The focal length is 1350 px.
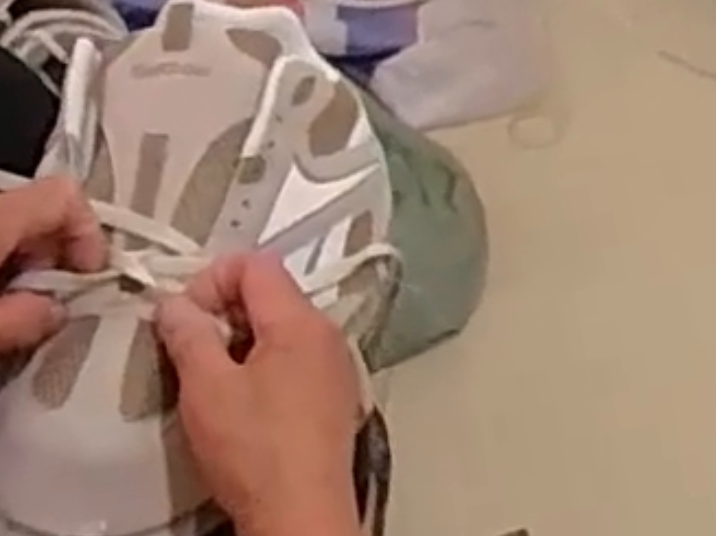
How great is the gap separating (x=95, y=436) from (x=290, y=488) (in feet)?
0.308

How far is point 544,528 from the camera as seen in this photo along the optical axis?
1.044m

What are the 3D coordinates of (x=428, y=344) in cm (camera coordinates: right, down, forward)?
(5.9, 6.4, 113.6)

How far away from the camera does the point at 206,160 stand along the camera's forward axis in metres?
0.566

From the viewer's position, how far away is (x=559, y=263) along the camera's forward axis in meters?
1.228

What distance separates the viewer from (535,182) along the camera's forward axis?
4.241 ft

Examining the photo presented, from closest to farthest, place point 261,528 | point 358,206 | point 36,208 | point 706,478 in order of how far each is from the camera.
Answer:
point 261,528 → point 36,208 → point 358,206 → point 706,478

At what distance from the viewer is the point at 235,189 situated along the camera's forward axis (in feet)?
1.849

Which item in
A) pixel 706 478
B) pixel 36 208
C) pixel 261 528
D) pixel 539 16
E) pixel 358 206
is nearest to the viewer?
pixel 261 528

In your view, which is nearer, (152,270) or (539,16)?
(152,270)

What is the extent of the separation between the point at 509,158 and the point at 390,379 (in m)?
0.267

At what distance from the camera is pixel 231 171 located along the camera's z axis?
1.855 feet

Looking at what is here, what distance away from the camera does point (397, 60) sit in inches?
52.77

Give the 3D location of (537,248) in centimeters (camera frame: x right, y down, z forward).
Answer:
(16.3, -1.8, 124.2)

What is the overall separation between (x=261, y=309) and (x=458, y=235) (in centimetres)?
67.3

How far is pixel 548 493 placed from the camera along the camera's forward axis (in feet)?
3.511

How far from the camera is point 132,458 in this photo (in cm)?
51.5

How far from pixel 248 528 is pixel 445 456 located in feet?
2.176

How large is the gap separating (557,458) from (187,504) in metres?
0.616

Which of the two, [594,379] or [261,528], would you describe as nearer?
[261,528]

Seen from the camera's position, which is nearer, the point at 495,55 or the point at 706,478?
the point at 706,478

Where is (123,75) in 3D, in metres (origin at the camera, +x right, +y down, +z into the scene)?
(-0.104, -0.085, 0.594)

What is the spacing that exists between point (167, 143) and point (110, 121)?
0.032 m
